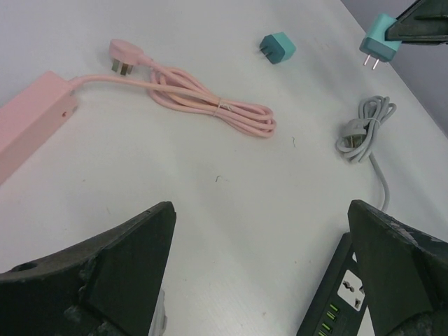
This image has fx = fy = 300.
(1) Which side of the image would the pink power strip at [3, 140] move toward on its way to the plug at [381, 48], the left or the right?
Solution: right
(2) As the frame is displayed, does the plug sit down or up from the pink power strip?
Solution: up
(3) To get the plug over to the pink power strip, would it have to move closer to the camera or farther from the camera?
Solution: closer
